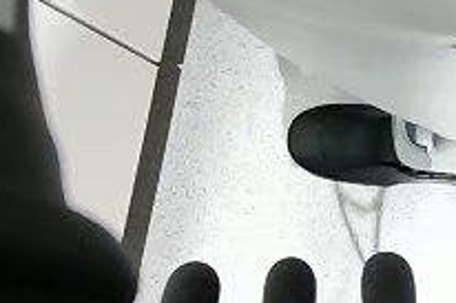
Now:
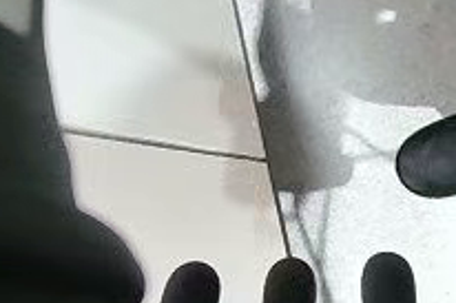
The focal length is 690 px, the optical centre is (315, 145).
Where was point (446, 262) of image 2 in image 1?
[294, 239]
